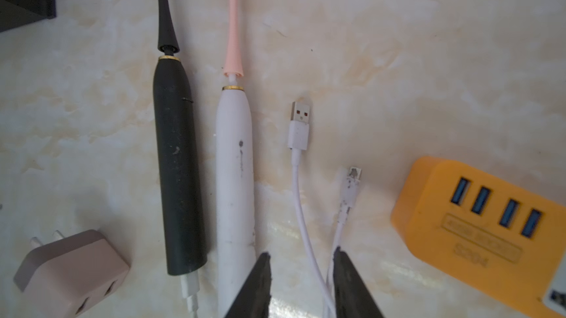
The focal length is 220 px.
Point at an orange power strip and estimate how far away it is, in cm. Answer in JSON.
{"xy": [523, 248], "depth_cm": 9.9}
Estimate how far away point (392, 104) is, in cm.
13.9
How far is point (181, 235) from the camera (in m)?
0.140
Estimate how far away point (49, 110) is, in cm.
18.8
